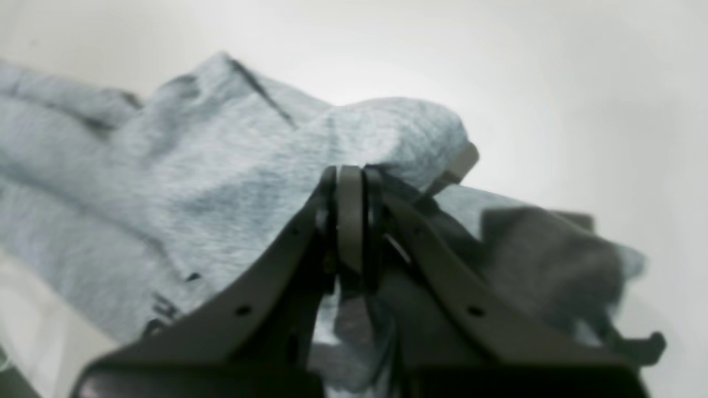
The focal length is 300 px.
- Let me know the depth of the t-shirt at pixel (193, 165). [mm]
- 179 mm, roughly.
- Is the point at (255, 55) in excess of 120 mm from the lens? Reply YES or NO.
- YES
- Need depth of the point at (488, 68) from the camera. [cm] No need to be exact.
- The camera is 16 cm from the point at (488, 68).
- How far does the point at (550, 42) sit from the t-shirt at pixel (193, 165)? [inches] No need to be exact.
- approx 8 in
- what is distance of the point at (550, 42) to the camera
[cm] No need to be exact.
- About 15 cm from the camera.
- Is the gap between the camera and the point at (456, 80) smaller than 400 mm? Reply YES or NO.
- YES
